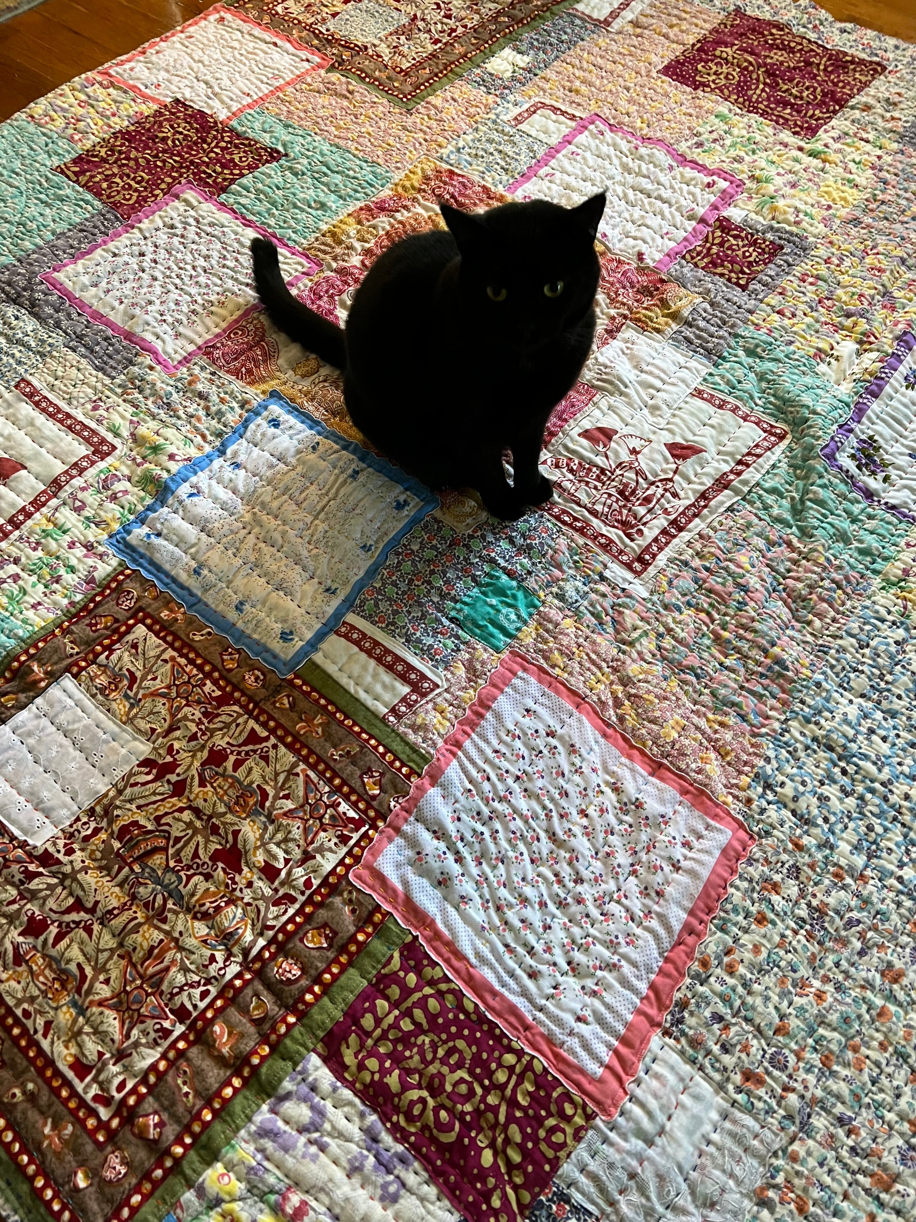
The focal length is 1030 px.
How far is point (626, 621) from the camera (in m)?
1.062
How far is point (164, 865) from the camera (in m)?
0.938
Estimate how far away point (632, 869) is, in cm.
93.4
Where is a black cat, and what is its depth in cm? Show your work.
Pixel: (462, 341)
Edge pixels: (352, 417), (604, 209)
Span in pixels = sqrt((604 - 352)^2 + (417 - 209)^2) = 327 px
Physical span ≈ 32.0 cm
Distance from the camera = focal length * physical span / span in pixels = 1030 * 32.0 / 327 = 100.8 cm
